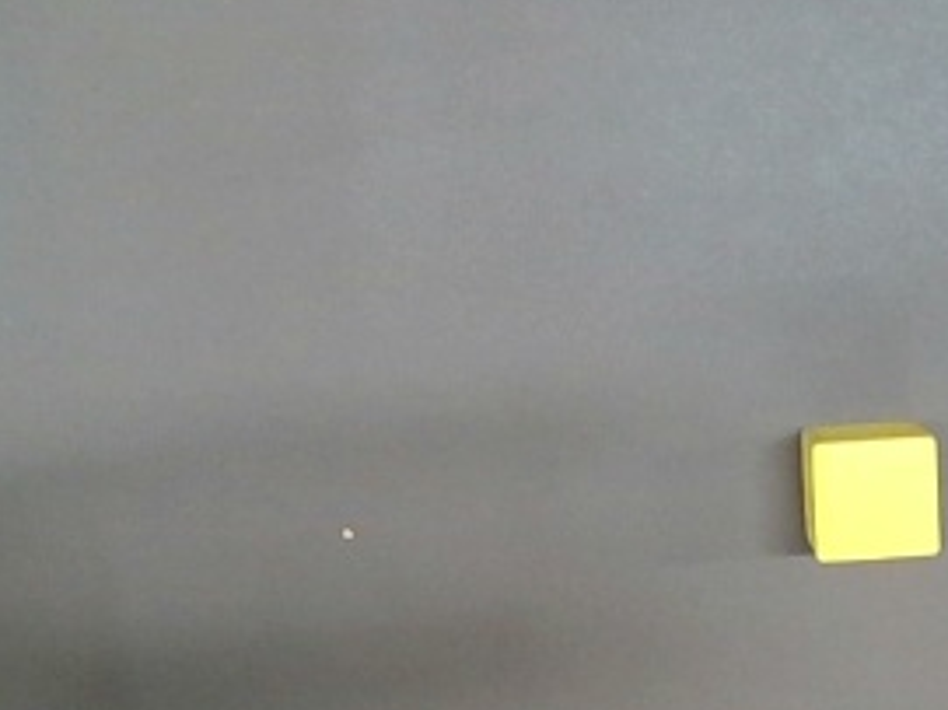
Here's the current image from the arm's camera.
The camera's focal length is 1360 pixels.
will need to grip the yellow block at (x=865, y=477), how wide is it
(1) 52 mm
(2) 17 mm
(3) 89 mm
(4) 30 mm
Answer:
(1) 52 mm
